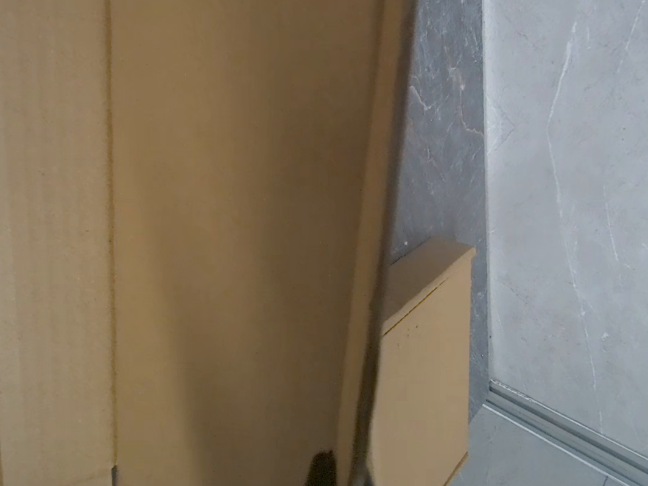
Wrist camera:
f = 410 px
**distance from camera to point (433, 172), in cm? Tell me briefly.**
41.2 centimeters, roughly.

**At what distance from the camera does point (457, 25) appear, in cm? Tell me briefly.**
It's about 38.3 centimeters away.

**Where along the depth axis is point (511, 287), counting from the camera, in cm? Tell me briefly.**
That's 58.7 centimeters.

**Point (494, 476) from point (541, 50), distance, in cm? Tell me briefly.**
Estimated: 56.3 centimeters.

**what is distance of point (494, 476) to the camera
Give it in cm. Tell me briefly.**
About 62.0 centimeters.

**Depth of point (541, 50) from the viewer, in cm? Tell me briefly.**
That's 41.6 centimeters.

